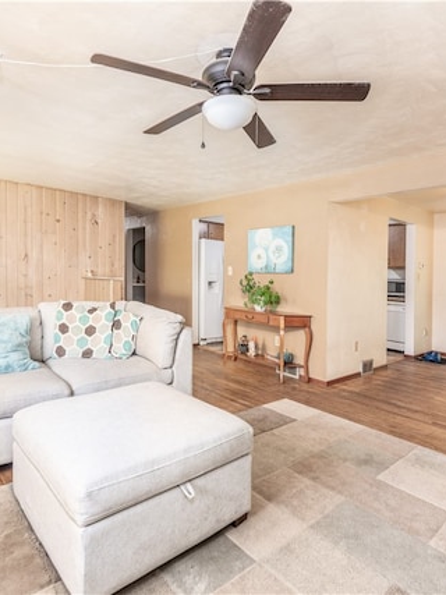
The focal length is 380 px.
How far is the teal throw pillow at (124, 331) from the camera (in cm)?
294.7
